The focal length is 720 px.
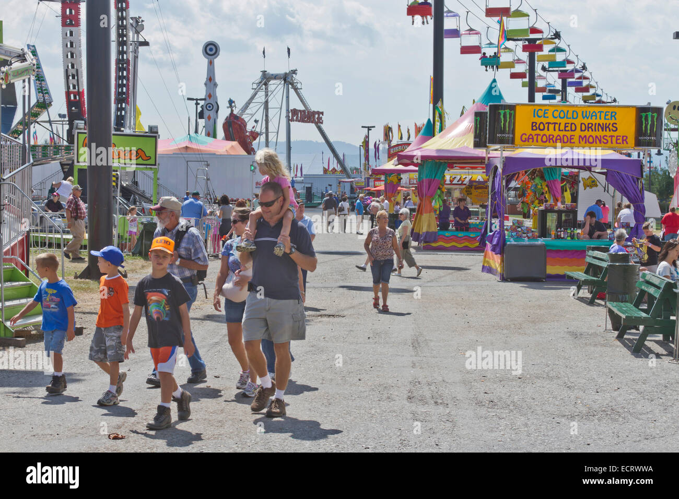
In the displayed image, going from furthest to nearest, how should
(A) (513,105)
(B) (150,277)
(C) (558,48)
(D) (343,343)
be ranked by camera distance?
(C) (558,48) > (A) (513,105) > (D) (343,343) > (B) (150,277)

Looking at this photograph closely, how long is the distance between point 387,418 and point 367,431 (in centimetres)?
40

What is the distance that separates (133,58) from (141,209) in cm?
975

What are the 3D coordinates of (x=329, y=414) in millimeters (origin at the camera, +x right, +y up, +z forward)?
(-85, -1384, 6043)

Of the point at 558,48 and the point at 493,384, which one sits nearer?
the point at 493,384

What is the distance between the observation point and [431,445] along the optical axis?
524 centimetres

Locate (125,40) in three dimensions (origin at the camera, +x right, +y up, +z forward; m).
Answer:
(-10.98, 10.71, 36.97)

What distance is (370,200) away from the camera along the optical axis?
151 feet

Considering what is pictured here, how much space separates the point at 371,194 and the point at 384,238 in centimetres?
5042

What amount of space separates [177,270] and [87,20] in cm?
937

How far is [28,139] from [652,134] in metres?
13.8

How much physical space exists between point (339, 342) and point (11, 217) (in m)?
4.98

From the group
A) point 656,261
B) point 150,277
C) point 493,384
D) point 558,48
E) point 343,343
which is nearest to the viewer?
point 150,277

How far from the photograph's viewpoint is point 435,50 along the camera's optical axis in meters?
28.7

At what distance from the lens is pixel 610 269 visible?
11.7 meters

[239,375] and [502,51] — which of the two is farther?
[502,51]

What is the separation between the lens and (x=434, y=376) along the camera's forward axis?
758 centimetres

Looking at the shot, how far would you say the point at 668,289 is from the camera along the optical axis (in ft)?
29.3

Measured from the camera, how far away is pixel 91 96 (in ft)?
47.2

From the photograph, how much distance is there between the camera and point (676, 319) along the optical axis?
28.1ft

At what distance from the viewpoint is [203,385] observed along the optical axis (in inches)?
277

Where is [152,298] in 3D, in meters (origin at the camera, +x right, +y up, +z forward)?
(-1.48, -0.39, 5.74)

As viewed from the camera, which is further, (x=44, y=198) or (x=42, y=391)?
(x=44, y=198)
